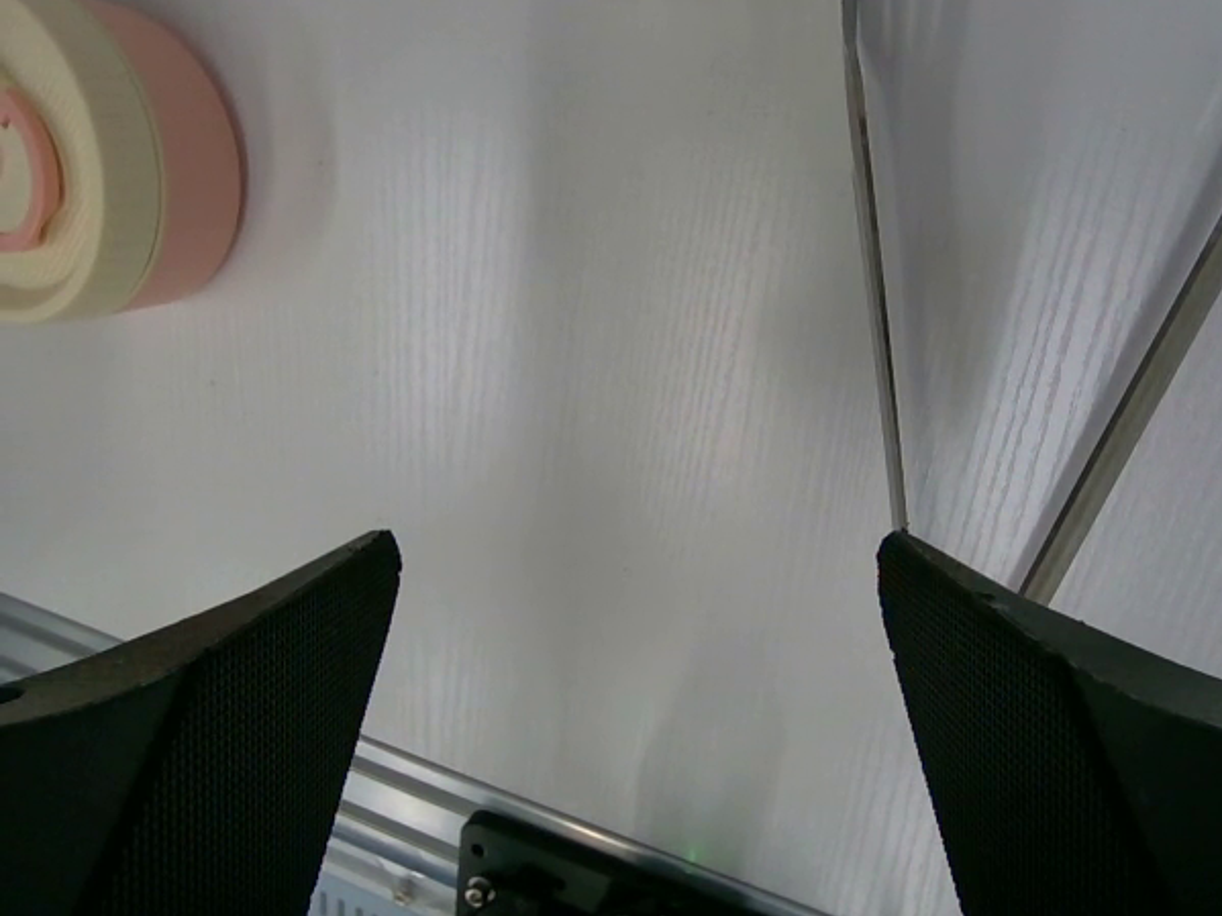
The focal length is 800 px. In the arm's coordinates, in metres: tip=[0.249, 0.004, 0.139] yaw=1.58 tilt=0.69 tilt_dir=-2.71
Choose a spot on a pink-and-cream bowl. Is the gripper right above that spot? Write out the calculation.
Pink-and-cream bowl: pixel (119, 154)
Where the gripper would land: (760, 406)
Gap right in the picture ≈ -0.207 m
Gap up in the picture ≈ 0.080 m
Picture right, in the arm's axes = (cos(yaw), sin(yaw)) = (cos(1.58), sin(1.58)) = (-0.009, 1.000)
Picture up, in the arm's axes = (-sin(yaw), cos(yaw)) = (-1.000, -0.009)
Move = gap right × picture right + gap up × picture up = -0.207 × (-0.009, 1.000) + 0.080 × (-1.000, -0.009) = (-0.078, -0.208) m
Goal = tip + move = (0.249, 0.004) + (-0.078, -0.208) = (0.171, -0.204) m
Distance to move = √((-0.078)² + (-0.208)²) = 0.222 m
Lined up (within 0.02 m)? 0.222 ≥ 0.02, so no
